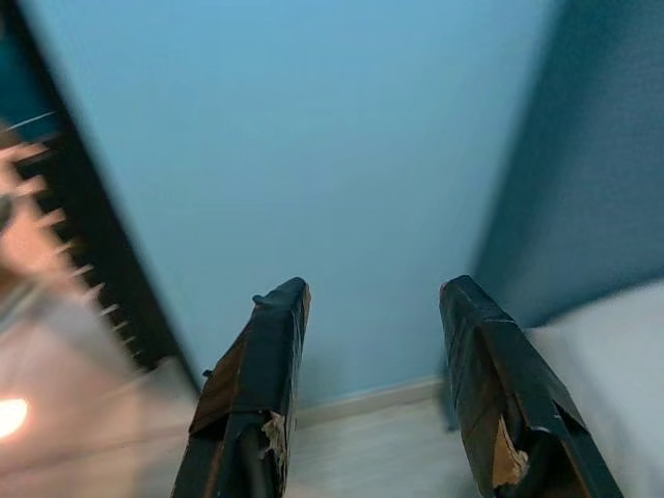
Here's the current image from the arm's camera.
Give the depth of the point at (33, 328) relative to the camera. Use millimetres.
886 mm.
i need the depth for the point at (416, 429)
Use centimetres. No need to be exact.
79 cm.
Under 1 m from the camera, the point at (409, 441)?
Yes.
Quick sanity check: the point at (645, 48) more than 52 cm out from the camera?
No.
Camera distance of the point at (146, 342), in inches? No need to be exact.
28 in.
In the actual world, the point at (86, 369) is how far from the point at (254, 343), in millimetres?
931 mm.
